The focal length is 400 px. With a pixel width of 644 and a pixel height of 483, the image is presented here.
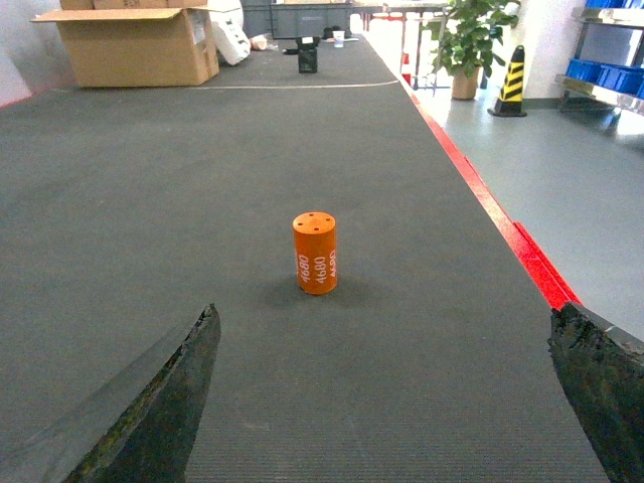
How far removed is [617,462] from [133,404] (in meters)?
0.09

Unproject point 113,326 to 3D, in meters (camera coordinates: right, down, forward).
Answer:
(-0.215, 0.076, 0.400)

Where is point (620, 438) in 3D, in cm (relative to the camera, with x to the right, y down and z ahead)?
(5.6, 3.6, 7.7)

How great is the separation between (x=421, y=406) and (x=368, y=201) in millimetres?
376

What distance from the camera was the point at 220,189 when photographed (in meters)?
0.69

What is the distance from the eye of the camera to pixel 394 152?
82.6cm

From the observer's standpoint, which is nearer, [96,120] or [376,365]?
[376,365]

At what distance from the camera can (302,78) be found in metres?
1.53

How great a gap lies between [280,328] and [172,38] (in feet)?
4.38

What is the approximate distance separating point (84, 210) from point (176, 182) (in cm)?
15.5

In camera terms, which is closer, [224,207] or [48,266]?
[48,266]

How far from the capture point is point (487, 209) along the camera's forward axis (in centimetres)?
60.3

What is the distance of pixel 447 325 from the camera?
0.39m

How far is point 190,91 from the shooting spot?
1.39 m

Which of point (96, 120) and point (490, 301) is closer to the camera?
point (490, 301)

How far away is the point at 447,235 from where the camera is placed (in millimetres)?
540

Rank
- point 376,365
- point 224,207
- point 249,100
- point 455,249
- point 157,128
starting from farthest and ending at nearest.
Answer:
point 249,100 > point 157,128 > point 224,207 > point 455,249 > point 376,365

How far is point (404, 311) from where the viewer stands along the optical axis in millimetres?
412

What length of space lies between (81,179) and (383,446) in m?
0.72

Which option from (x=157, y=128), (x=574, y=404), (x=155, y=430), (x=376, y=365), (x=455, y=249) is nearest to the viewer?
(x=155, y=430)

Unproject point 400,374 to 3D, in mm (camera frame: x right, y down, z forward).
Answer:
(62, 107, 344)

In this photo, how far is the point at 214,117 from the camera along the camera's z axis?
1.09 meters

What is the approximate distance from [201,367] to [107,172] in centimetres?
80.3
